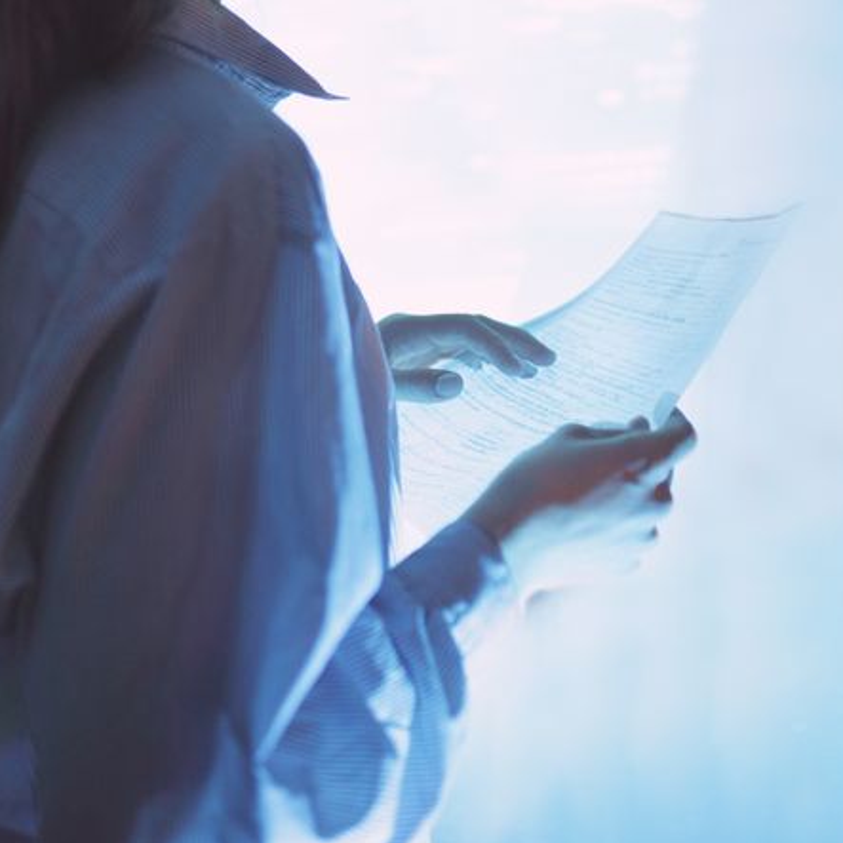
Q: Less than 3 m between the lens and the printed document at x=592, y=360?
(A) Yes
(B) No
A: (A) Yes
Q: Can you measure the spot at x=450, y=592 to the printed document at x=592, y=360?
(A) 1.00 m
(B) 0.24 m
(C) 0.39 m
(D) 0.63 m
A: (C) 0.39 m
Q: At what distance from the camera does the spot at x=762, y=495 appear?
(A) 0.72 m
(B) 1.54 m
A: (B) 1.54 m
